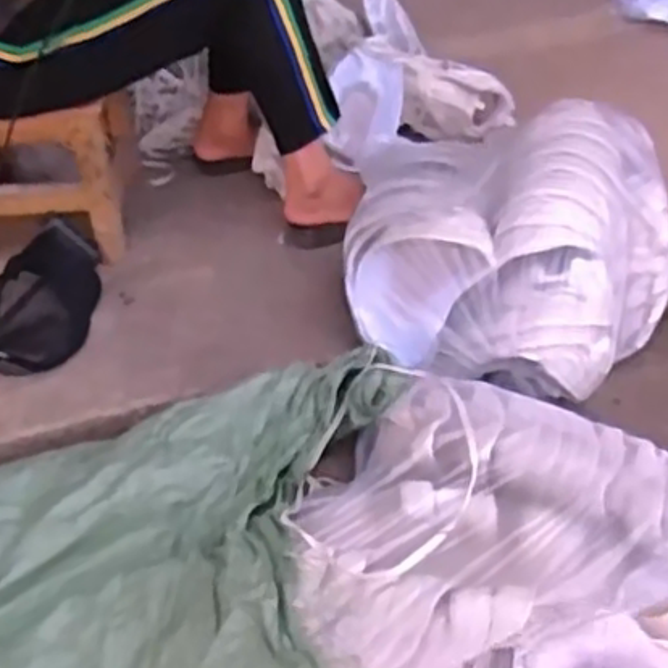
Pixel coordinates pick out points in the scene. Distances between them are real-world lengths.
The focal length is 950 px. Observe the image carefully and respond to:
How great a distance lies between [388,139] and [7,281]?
1.974 ft

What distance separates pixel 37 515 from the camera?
1095mm

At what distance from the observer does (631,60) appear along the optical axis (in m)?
1.995

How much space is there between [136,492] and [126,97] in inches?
30.47

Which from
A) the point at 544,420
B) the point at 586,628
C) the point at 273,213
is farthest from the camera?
the point at 273,213

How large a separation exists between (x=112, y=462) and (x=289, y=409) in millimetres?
227

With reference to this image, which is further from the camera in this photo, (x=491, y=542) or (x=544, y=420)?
(x=544, y=420)

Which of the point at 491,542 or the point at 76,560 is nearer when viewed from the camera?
the point at 491,542

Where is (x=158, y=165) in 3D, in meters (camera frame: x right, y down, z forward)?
(-0.305, -0.293, 1.654)

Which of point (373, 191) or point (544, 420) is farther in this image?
point (373, 191)

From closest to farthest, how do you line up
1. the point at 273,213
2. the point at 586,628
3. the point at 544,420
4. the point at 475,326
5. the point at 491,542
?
1. the point at 586,628
2. the point at 491,542
3. the point at 544,420
4. the point at 475,326
5. the point at 273,213

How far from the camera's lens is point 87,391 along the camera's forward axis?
4.197ft

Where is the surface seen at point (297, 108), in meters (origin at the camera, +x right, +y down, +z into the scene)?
(-0.053, -0.324, 1.386)

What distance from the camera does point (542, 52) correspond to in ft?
6.817

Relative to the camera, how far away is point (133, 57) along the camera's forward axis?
1.313 meters

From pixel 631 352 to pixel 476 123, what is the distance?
55.5 centimetres

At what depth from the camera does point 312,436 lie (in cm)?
115.2

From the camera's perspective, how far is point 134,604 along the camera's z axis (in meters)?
0.977

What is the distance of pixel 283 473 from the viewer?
44.32 inches

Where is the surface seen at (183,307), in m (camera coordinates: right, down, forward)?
(-0.224, -0.039, 1.406)

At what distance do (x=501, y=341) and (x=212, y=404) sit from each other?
370 millimetres

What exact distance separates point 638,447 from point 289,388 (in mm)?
419

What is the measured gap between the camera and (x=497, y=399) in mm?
1082
